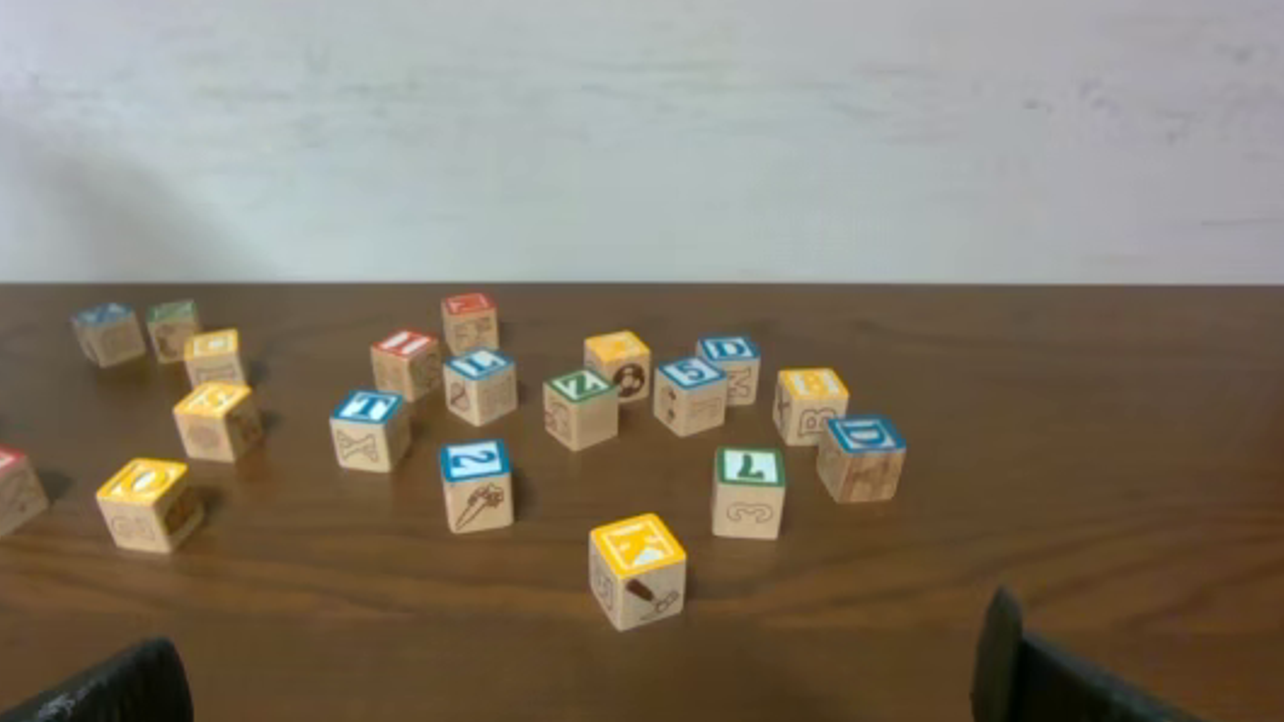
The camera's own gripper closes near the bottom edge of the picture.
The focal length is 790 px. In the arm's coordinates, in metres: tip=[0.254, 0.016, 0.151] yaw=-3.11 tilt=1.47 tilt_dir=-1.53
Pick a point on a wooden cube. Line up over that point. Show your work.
Wooden cube: pixel (638, 560)
Spot straight below the gripper: below the image
Gap right in the image ≈ 0.018 m
Gap up in the image ≈ 0.173 m
Image right, in the arm's axes = (cos(yaw), sin(yaw)) = (cos(-3.11), sin(-3.11)) = (-1.000, -0.032)
Image up, in the arm's axes = (-sin(yaw), cos(yaw)) = (0.032, -1.000)
Move = gap right × image right + gap up × image up = 0.018 × (-1.000, -0.032) + 0.173 × (0.032, -1.000) = (-0.012, -0.174) m
Goal = tip + move = (0.254, 0.016) + (-0.012, -0.174) = (0.242, -0.158) m
Length of the move = √((-0.012)² + (-0.174)²) = 0.174 m
Already lined up (within 0.02 m)? 0.174 ≥ 0.02, so no
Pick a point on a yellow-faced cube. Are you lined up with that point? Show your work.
Yellow-faced cube: pixel (148, 500)
Spot straight below the gripper: below the image
Gap right in the image ≈ -0.191 m
Gap up in the image ≈ 0.211 m
Image right, in the arm's axes = (cos(yaw), sin(yaw)) = (cos(-3.11), sin(-3.11)) = (-1.000, -0.032)
Image up, in the arm's axes = (-sin(yaw), cos(yaw)) = (0.032, -1.000)
Move = gap right × image right + gap up × image up = -0.191 × (-1.000, -0.032) + 0.211 × (0.032, -1.000) = (0.198, -0.205) m
Goal = tip + move = (0.254, 0.016) + (0.198, -0.205) = (0.452, -0.189) m
Length of the move = √(0.198² + (-0.205)²) = 0.285 m
Lined up (within 0.02 m)? 0.285 ≥ 0.02, so no
